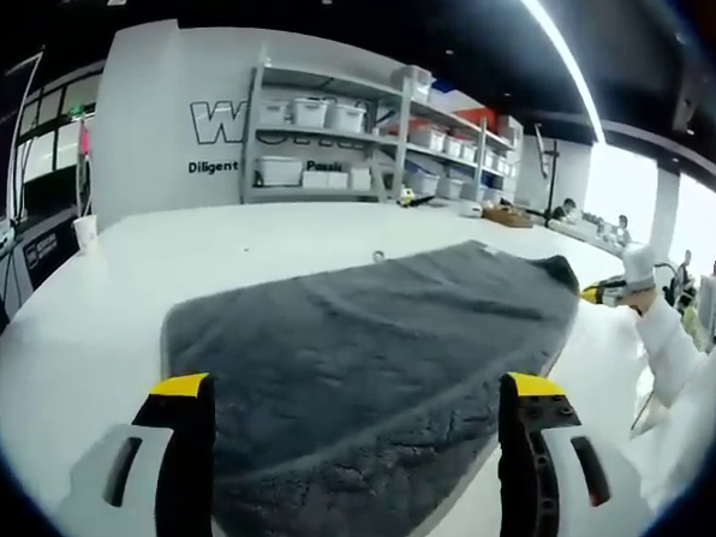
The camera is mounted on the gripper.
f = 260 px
How far is pixel <543, 401> from where the picture was taken?
Options: 9.9 centimeters | 4.6 centimeters | 6.8 centimeters
Answer:
6.8 centimeters
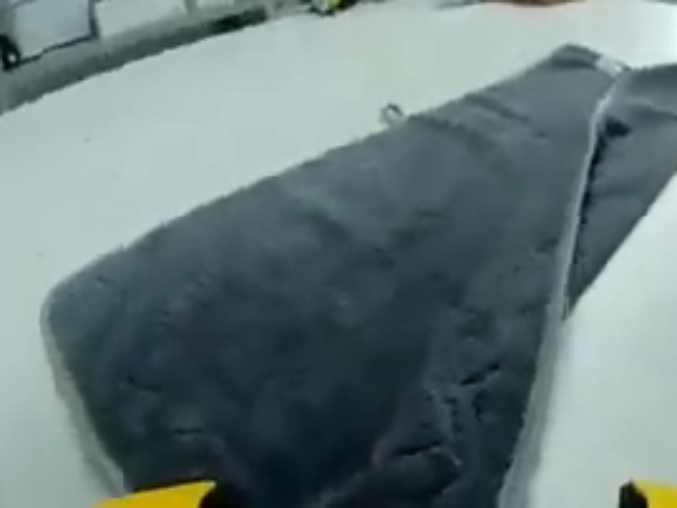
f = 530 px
How far is pixel <524, 13> from where the picture was taken?
Options: 419.0 centimeters | 216.9 centimeters | 112.3 centimeters
Answer:
112.3 centimeters
